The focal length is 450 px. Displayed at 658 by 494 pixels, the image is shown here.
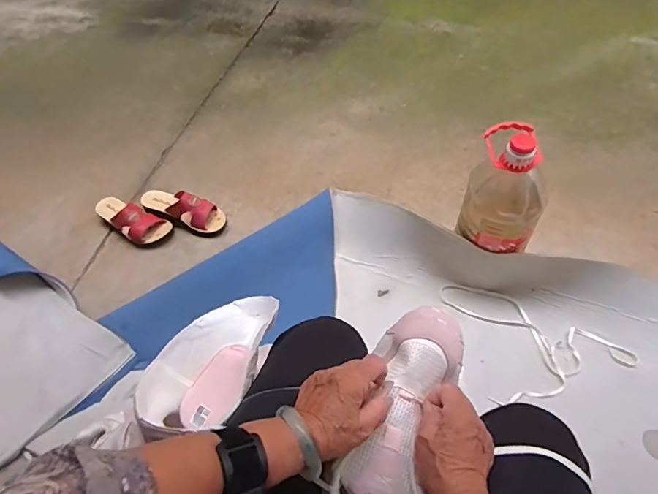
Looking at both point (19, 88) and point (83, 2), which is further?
point (83, 2)

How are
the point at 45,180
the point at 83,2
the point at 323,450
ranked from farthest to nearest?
the point at 83,2 → the point at 45,180 → the point at 323,450

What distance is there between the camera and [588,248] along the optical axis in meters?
1.033

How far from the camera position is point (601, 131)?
132.8 centimetres

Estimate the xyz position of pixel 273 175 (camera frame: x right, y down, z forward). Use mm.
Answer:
(-152, -196, 1246)

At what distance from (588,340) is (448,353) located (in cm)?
59.3

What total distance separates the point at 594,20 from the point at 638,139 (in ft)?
2.179

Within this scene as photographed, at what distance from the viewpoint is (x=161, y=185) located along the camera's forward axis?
124.0 cm

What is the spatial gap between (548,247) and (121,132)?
120.8 cm

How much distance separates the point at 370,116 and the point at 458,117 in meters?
0.268

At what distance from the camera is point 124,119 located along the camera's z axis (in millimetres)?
1380

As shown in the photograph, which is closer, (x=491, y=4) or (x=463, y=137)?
(x=463, y=137)

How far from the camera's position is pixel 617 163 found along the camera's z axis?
123.4 centimetres

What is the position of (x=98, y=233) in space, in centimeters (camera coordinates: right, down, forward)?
(-58.9, -3.5, 115.6)

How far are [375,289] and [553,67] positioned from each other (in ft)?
3.641

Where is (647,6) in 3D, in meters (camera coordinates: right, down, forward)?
(1.187, -0.898, 1.688)

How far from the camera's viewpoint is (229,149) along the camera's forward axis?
4.308 ft

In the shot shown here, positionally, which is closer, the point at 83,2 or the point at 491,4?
the point at 491,4

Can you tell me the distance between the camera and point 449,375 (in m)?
0.480

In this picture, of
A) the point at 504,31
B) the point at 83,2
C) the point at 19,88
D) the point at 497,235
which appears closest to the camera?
the point at 497,235

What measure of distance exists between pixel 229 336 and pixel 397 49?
1311 millimetres

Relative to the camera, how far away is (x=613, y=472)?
0.785 metres

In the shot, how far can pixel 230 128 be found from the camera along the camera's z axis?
1.374 meters
